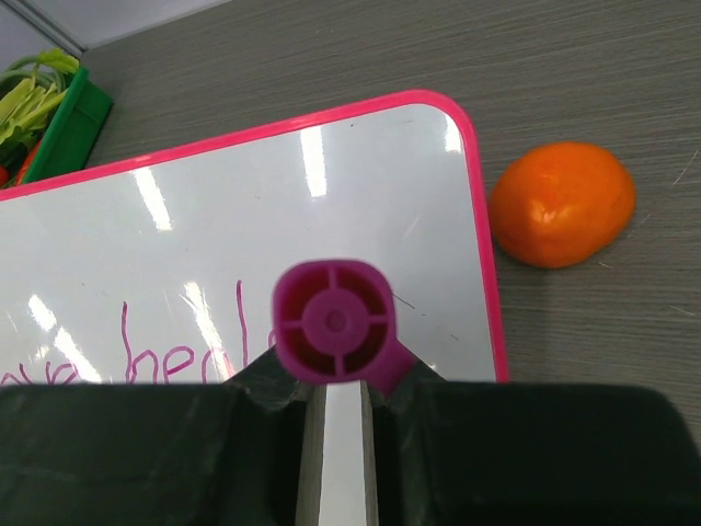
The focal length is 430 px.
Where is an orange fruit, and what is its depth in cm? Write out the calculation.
Pixel: (563, 202)
Endpoints: (527, 154), (593, 253)
Span in the image = sqrt((593 - 527)^2 + (253 - 154)^2) = 119 px
Real span: about 7.1 cm
Depth = focal length * real span / span in the image = 430 * 7.1 / 119 = 25.7 cm
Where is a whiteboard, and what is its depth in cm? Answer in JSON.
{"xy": [142, 265], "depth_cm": 22.6}
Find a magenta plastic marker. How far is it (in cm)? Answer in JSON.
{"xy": [334, 323], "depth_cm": 6.5}
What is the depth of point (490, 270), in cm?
18.0
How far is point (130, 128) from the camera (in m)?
0.595
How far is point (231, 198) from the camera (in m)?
0.202
